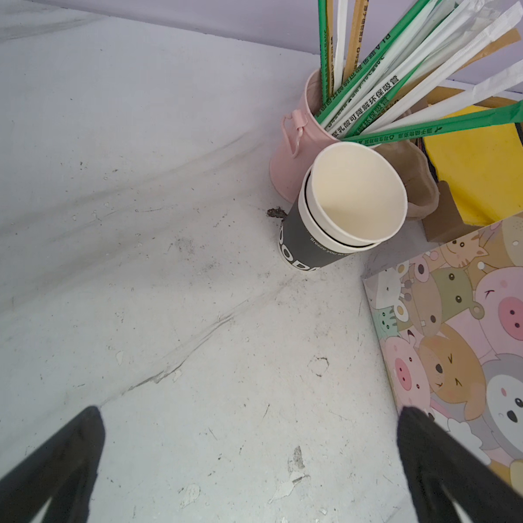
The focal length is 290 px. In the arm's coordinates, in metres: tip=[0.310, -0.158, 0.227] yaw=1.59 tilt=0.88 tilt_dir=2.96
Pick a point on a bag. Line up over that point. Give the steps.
Bag: pixel (522, 339)
Spot straight below the gripper: (199, 401)
Offset right in the image: about 0.211 m
Offset up in the image: about 0.039 m
Image right, in the arm's axes = (cos(yaw), sin(yaw)) = (cos(1.59), sin(1.59)) = (-0.019, 1.000)
Image up, in the arm's axes = (-sin(yaw), cos(yaw)) = (-1.000, -0.019)
Move = offset right * image right + offset up * image up = 0.211 * (-0.019, 1.000) + 0.039 * (-1.000, -0.019) = (-0.043, 0.210) m
Goal = tip + move = (0.310, -0.158) + (-0.043, 0.210) = (0.267, 0.052) m
Length of the move = sqrt((-0.043)^2 + 0.210^2) = 0.214 m
Lined up before moving (within 0.02 m)? 0.214 >= 0.02, so no
